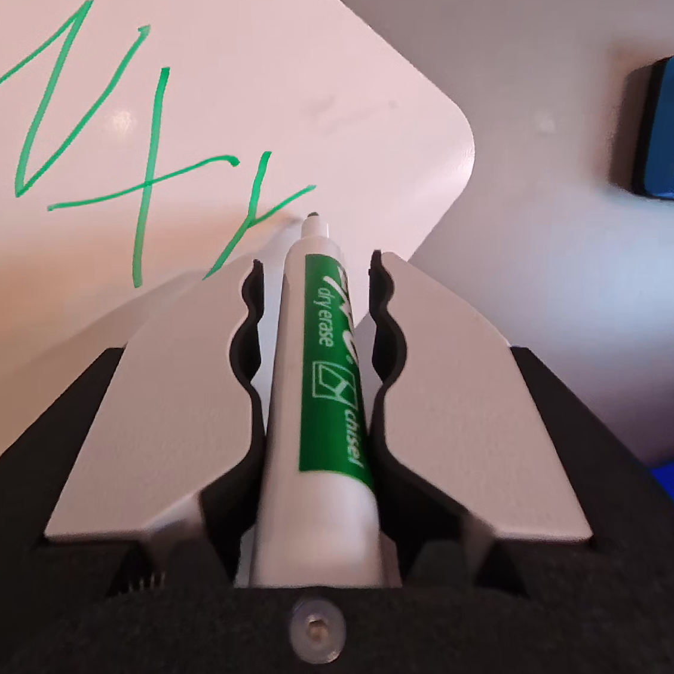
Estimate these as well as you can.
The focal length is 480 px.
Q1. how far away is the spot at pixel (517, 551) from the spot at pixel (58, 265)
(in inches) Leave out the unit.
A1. 6.1

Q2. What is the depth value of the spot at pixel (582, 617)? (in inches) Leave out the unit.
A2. 2.3

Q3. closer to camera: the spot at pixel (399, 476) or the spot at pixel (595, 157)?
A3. spot at pixel (399, 476)

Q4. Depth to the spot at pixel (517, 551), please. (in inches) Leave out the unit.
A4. 2.5

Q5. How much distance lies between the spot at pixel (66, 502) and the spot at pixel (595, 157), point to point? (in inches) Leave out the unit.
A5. 7.5

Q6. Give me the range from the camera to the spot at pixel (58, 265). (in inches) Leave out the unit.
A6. 6.1

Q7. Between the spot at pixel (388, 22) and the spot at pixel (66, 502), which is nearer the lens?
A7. spot at pixel (66, 502)

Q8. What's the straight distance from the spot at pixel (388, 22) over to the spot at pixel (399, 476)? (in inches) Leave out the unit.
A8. 5.9

